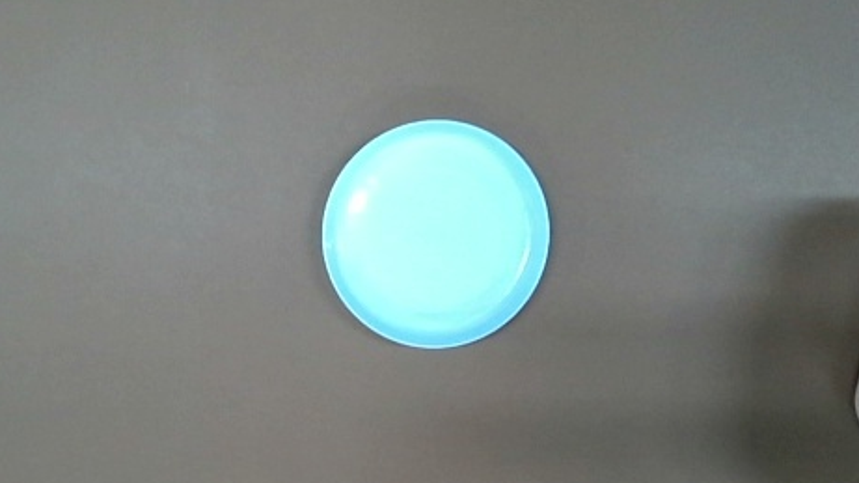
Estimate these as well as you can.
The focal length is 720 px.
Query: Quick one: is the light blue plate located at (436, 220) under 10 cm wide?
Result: no
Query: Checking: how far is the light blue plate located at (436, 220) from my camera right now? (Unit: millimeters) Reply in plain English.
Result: The range from the camera to the light blue plate located at (436, 220) is 603 mm.
